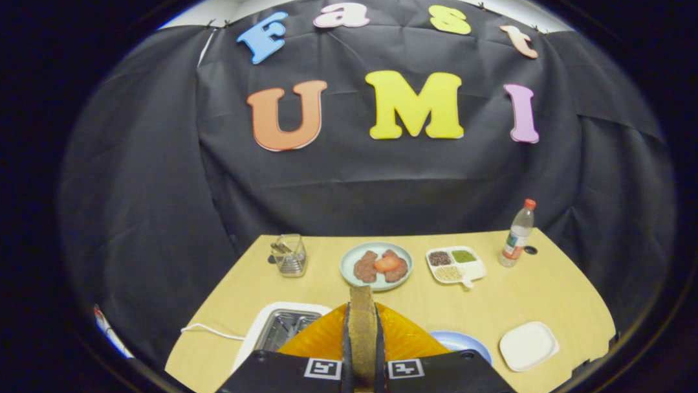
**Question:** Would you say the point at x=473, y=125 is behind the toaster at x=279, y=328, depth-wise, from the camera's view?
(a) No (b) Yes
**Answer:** b

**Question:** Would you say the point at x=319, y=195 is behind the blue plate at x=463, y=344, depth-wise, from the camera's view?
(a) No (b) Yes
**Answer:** b

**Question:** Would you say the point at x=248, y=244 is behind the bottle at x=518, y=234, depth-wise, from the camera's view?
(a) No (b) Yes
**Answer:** b

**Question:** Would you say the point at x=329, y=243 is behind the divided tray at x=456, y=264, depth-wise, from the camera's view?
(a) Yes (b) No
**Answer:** a

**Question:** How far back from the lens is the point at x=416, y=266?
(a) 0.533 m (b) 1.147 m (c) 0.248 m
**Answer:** a

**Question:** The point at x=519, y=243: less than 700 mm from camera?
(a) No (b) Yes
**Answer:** b

